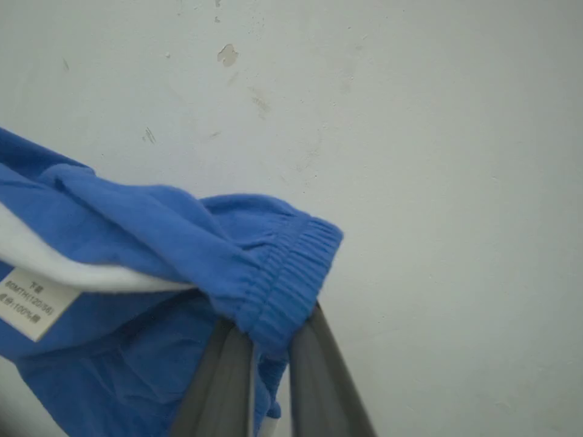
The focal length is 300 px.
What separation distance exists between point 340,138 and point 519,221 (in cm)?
12.8

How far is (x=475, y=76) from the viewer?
0.251m

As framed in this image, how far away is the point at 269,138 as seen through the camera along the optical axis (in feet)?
0.759

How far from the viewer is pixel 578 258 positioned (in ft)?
0.632

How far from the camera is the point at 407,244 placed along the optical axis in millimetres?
218

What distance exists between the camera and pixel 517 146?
8.19 inches

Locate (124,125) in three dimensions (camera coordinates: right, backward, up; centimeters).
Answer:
(-15.2, -26.3, 8.5)

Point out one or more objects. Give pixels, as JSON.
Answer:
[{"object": "waistband", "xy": [282, 285]}]

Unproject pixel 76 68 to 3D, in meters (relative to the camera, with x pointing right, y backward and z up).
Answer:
(-0.204, -0.266, 0.143)

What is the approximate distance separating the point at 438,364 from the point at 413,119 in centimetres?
17.9

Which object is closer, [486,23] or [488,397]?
[488,397]

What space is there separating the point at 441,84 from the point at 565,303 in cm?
17.7

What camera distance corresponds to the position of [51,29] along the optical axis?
0.267m

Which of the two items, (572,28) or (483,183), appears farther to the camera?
(572,28)

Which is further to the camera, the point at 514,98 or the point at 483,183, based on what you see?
the point at 514,98

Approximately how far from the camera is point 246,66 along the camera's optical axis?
234mm

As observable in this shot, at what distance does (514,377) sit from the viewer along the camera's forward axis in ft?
0.701

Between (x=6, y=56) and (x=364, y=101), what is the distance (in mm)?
370
